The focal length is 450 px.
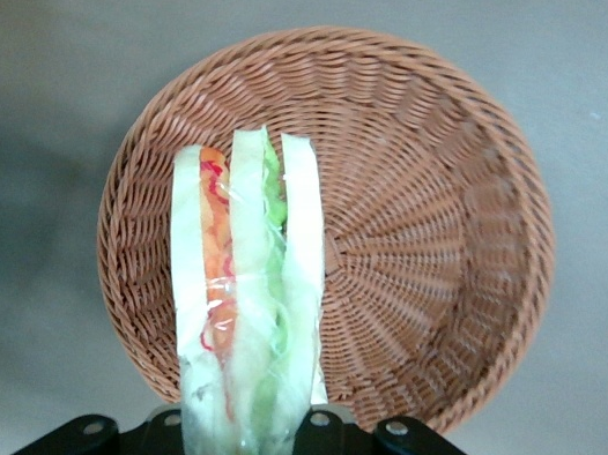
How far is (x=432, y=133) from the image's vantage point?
301 mm

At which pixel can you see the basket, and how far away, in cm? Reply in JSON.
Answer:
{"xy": [430, 246], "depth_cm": 31.8}

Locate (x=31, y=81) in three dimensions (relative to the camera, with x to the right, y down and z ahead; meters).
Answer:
(-0.202, -0.108, 0.330)

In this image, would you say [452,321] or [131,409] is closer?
[452,321]

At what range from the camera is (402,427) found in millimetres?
110

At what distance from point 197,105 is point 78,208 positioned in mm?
141

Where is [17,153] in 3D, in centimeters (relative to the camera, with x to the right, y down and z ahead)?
(-22.1, -5.7, 34.1)

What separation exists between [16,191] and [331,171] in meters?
0.247

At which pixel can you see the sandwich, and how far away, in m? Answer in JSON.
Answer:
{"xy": [247, 304], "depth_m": 0.119}

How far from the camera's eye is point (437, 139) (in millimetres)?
301

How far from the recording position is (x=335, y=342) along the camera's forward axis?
1.114 ft

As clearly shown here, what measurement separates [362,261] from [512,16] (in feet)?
0.634

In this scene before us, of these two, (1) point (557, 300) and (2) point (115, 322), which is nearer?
(2) point (115, 322)

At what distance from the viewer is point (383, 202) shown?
12.38 inches

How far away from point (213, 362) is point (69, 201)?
290mm

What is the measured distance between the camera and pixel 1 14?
0.321 meters

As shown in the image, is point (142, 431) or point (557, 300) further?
point (557, 300)

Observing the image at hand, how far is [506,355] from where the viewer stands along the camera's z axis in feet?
0.943

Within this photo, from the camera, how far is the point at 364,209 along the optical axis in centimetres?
31.6
